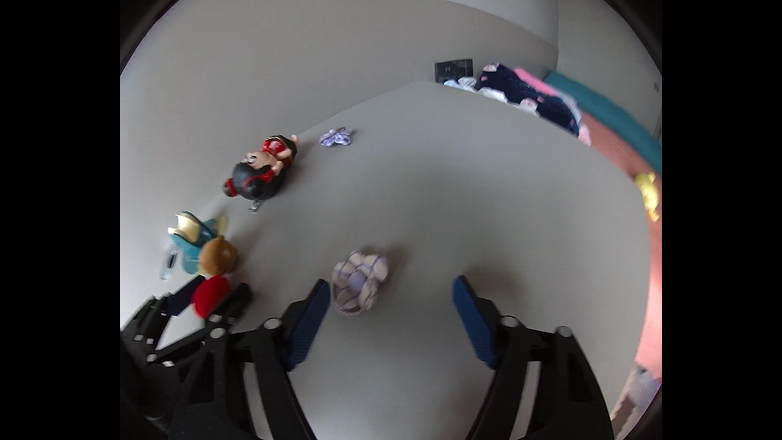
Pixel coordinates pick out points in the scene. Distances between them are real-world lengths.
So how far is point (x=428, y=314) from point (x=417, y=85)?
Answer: 41.8 cm
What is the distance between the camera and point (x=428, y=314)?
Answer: 11.5 cm
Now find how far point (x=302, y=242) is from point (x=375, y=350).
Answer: 10.0 cm
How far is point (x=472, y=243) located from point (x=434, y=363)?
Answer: 8.3 cm
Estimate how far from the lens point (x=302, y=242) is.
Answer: 15.7 cm
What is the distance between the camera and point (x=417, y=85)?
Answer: 35.0 cm
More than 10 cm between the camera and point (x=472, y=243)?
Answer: Yes
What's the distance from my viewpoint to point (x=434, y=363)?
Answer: 9.7 cm
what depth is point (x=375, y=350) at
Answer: 10.6 cm
